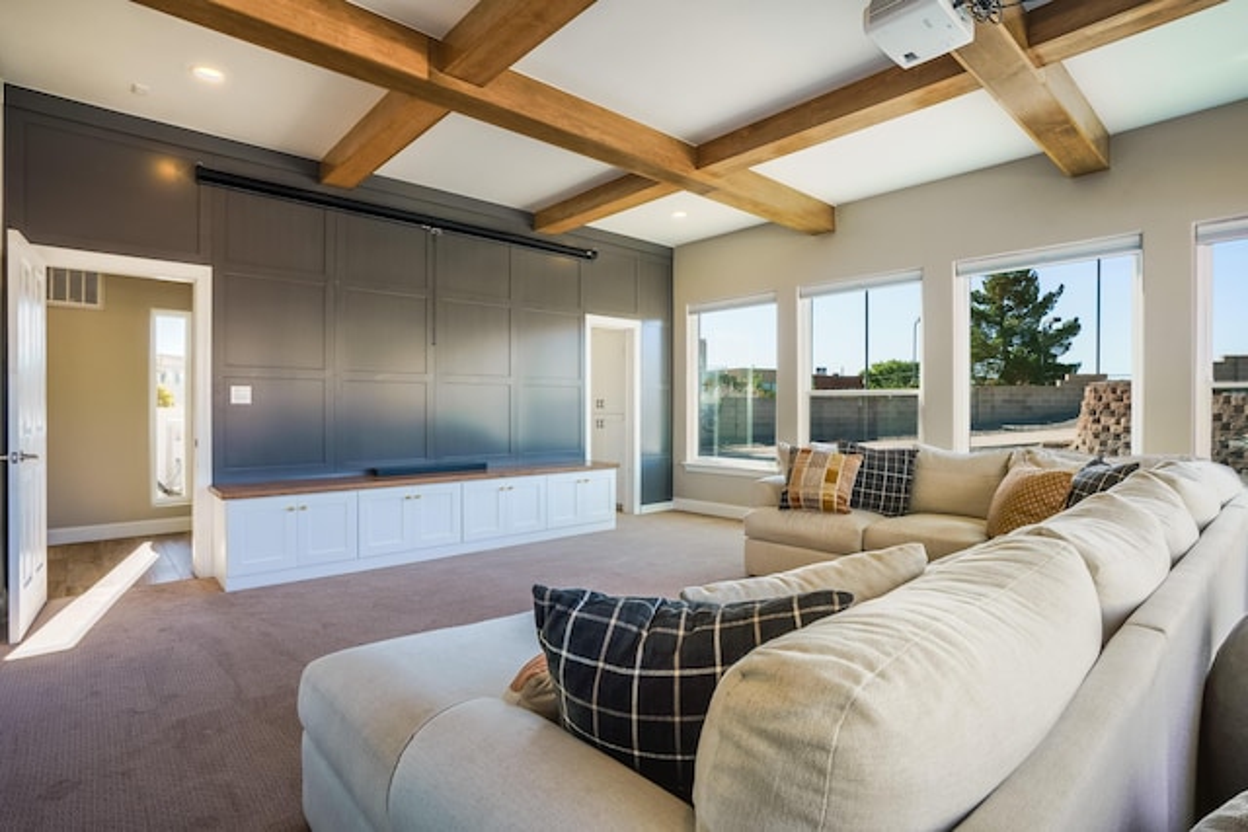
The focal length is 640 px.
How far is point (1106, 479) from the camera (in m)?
3.004
